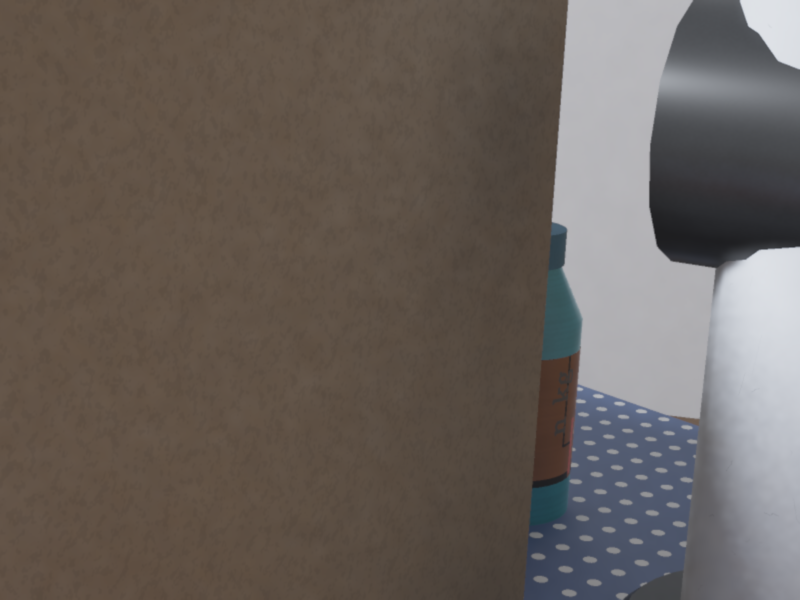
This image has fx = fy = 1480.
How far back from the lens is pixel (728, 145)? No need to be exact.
Approximately 35 cm
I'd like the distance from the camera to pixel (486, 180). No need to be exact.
Approximately 40 cm
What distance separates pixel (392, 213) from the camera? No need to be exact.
Approximately 36 cm
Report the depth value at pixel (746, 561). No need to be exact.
Approximately 37 cm
